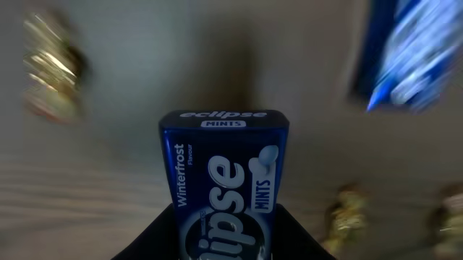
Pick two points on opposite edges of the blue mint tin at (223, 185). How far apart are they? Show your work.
Real span ≈ 3.0 cm
Edge pixels: (169, 185), (278, 185)
Span in the image = 278 - 169 = 109 px
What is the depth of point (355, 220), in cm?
17.4
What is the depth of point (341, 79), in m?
0.147
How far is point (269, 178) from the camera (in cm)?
6.2
